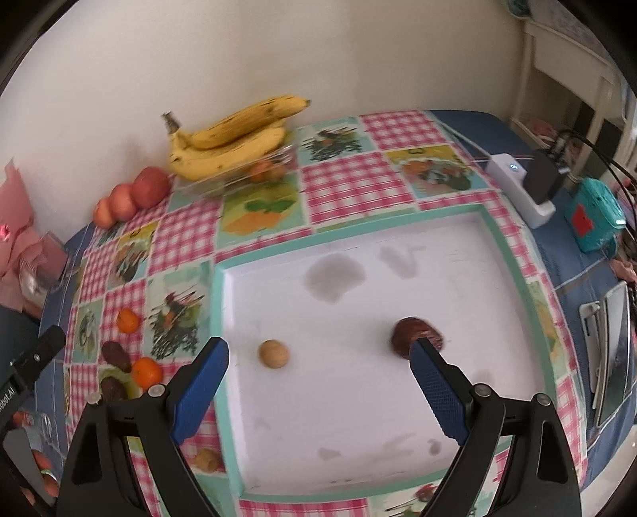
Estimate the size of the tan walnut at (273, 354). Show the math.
Real size ≈ 2.7 cm
Opposite edges: (264, 341), (283, 367)
Size in pixels = √((283 - 264)² + (367 - 341)²) = 32 px
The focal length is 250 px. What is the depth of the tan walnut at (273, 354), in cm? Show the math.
Distance from the camera = focal length · real size / size in pixels = 250 · 2.7 / 32 = 21.1 cm
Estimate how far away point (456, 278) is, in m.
0.21
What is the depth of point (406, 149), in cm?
32.0
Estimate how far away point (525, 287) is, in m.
0.17
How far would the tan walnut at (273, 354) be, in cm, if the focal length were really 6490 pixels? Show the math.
Distance from the camera = focal length · real size / size in pixels = 6490 · 2.7 / 32 = 547.6 cm
